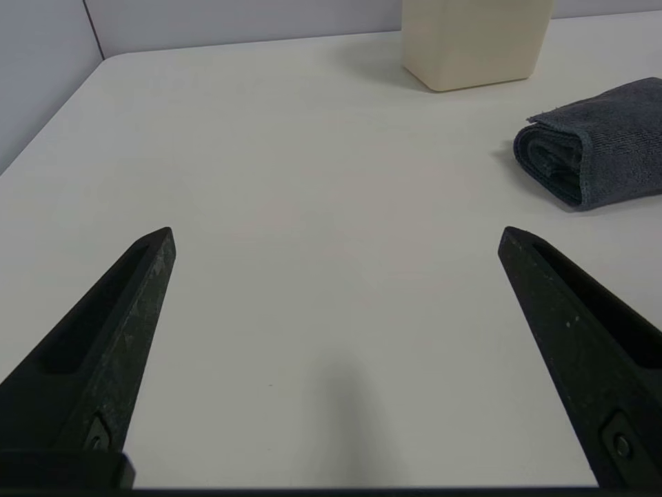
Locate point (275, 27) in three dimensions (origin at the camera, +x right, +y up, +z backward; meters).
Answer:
(-0.073, 0.286, -0.571)

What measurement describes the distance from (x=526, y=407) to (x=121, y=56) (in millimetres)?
600

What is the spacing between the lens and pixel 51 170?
0.354 m

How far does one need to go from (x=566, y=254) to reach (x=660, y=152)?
0.289 ft

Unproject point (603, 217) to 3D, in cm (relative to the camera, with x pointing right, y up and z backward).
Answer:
(16.8, 1.9, -28.6)

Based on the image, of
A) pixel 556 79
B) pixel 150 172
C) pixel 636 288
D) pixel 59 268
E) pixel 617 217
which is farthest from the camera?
pixel 556 79

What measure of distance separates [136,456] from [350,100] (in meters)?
0.352

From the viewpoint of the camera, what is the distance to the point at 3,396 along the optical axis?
6.7cm

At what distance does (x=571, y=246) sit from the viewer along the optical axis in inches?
10.52

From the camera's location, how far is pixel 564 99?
1.365 ft

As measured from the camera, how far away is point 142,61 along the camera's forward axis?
1.775 feet

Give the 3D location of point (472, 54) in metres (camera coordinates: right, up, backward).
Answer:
(0.127, 0.176, -0.412)

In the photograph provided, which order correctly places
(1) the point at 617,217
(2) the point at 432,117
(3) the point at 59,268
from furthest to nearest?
(2) the point at 432,117, (1) the point at 617,217, (3) the point at 59,268

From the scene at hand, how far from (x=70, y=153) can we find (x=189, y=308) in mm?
233

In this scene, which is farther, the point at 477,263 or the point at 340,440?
the point at 477,263

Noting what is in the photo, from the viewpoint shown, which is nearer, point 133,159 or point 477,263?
point 477,263

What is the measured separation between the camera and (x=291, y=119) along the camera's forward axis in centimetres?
40.5

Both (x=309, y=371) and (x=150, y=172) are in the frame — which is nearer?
(x=309, y=371)

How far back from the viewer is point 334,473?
0.567ft

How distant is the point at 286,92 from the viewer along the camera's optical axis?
448 millimetres

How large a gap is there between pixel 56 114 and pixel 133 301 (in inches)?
17.59

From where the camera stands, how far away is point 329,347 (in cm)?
21.7

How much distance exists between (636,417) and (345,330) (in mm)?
155
